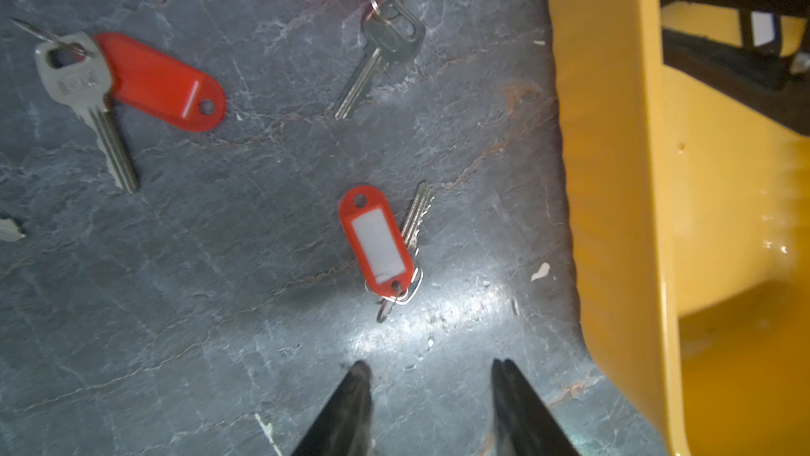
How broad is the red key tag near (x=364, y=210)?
Maybe 0.8 in.
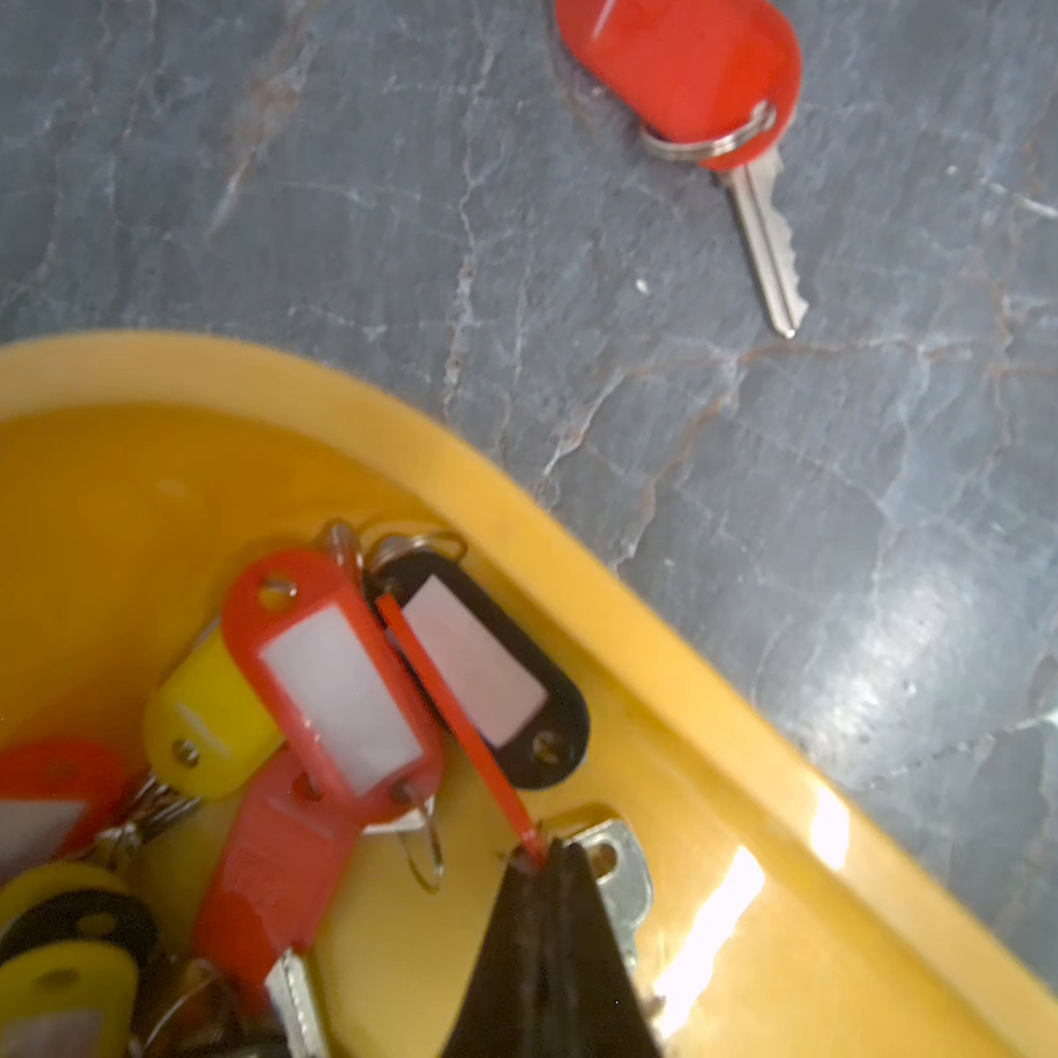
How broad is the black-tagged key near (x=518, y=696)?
Maybe 0.6 in.
